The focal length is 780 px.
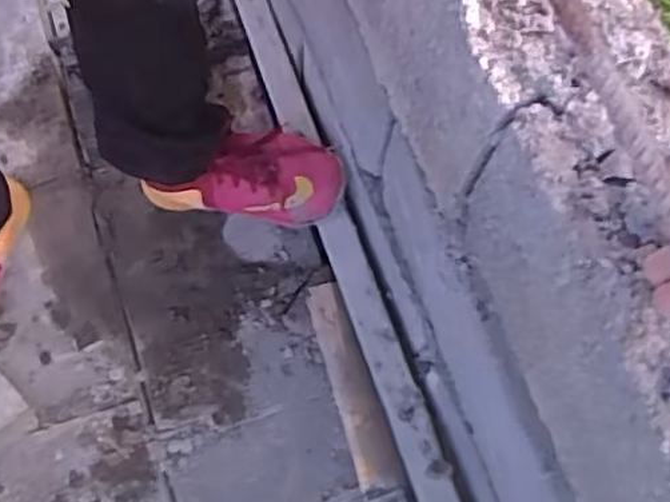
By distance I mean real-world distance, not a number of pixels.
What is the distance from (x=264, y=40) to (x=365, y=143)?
0.313 m

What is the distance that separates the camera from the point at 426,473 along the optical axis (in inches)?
34.69

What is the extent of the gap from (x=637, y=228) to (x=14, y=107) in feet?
2.979

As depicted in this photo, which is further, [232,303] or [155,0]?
[232,303]

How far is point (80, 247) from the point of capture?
3.310 feet

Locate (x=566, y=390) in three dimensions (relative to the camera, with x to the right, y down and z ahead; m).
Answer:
(0.151, 0.091, 0.519)

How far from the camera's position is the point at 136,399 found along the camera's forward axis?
943mm

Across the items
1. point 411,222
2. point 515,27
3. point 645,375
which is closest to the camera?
point 645,375

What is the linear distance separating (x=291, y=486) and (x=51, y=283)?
0.400 metres

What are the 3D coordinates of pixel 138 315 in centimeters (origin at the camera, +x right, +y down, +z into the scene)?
(-25.2, 8.3, 98.5)

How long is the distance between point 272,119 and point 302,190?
0.198 meters

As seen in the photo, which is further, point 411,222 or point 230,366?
point 230,366

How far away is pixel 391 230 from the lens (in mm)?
864

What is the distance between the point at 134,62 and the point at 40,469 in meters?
0.499

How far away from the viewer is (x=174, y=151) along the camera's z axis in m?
0.874

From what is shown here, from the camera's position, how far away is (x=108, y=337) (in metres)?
0.972

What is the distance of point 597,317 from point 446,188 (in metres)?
0.208

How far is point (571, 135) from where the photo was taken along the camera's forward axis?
17.68 inches

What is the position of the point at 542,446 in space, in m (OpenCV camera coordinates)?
(0.159, 0.150, 0.609)

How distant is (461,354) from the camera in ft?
2.442

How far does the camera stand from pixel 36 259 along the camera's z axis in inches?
39.29

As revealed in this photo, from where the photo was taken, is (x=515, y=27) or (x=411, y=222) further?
(x=411, y=222)

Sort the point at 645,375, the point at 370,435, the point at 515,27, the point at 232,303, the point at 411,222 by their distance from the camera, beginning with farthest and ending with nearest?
1. the point at 232,303
2. the point at 370,435
3. the point at 411,222
4. the point at 515,27
5. the point at 645,375
